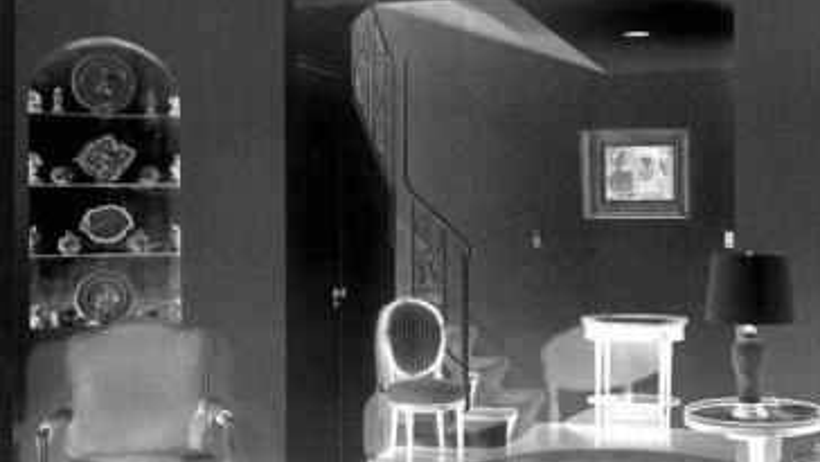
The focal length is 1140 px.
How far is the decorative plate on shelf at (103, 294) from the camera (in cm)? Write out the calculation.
Edges: (72, 297), (134, 297)
Real size ~ 31.0 cm
Size in the image = 134 - 72 = 62 px
Depth = focal length * real size / size in the image = 1140 * 31.0 / 62 = 570.0 cm
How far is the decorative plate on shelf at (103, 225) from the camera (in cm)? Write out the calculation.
Edges: (79, 225), (135, 225)
Real size ~ 27.9 cm
Size in the image = 135 - 79 = 56 px
Depth = focal length * real size / size in the image = 1140 * 27.9 / 56 = 568.0 cm
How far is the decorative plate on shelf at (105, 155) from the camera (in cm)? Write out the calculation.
Edges: (84, 143), (126, 173)
Real size ~ 25.5 cm
Size in the image = sqrt((126 - 84)**2 + (173 - 143)**2) = 52 px
Depth = focal length * real size / size in the image = 1140 * 25.5 / 52 = 559.0 cm
